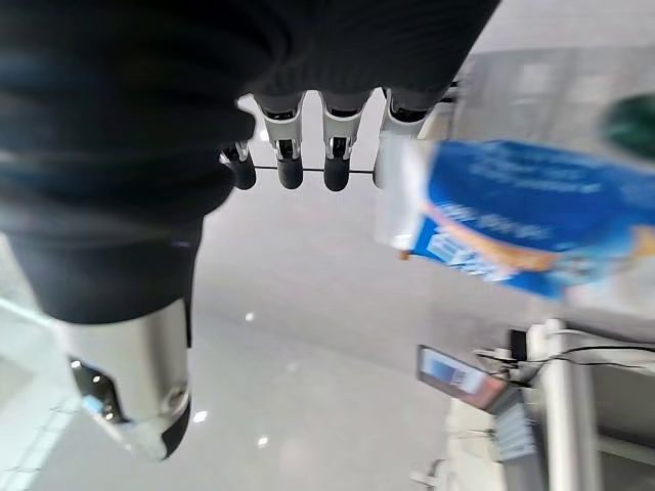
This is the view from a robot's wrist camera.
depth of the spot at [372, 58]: 0.070m
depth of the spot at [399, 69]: 0.071m
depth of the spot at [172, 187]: 0.066m
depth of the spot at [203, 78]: 0.057m
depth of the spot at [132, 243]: 0.078m
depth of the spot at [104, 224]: 0.062m
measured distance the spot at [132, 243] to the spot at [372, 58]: 0.070m
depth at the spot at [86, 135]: 0.050m
